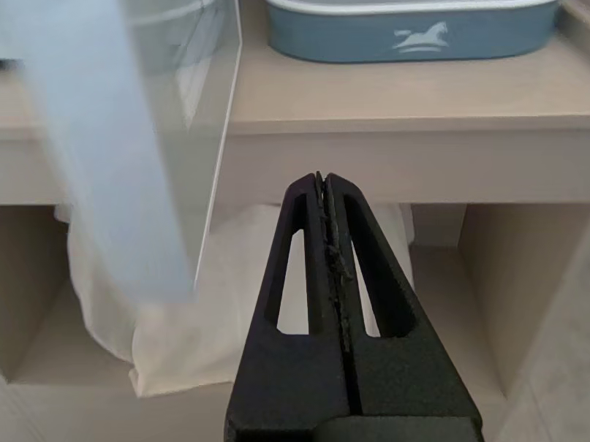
Prompt: I want the one farther from the camera, the surface at (225,305) or the surface at (521,24).
[1] the surface at (521,24)
[2] the surface at (225,305)
Response: 2

Prompt: Under 1100 mm from the camera, the surface at (25,425)?
[1] No
[2] Yes
Response: 2

Prompt: Tell me the distance from the camera to the surface at (564,184).
[1] 289 mm
[2] 479 mm
[3] 105 mm
[4] 174 mm
Response: 2

Prompt: Depth order question: does the surface at (447,283) come after the surface at (10,109) going away from the camera?
[1] No
[2] Yes
Response: 2

Prompt: How far does the surface at (528,166) lie from the point of view of this shot?
[1] 4047 mm
[2] 1963 mm
[3] 952 mm
[4] 462 mm
Response: 4

